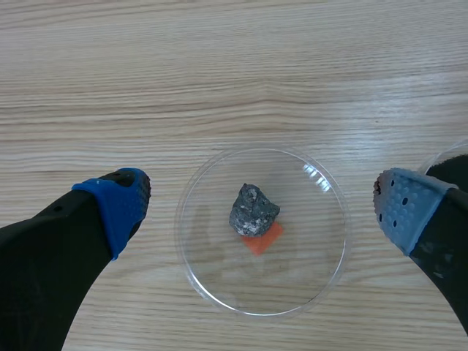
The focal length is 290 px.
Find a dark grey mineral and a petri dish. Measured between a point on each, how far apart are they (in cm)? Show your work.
Dark grey mineral: at (254, 213), depth ≈ 15.5 cm
Petri dish: at (281, 281), depth ≈ 15.5 cm
Gap across the image ≈ 4.0 cm
Depth gap = 15.5 - 15.5 = 0.0 cm
Total distance = √(gap across the image² + depth gap²) = √(4.0² + 0.0²) = 4.0 cm
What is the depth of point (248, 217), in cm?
15.5
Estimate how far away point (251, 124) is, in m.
0.18
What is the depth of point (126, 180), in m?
0.10
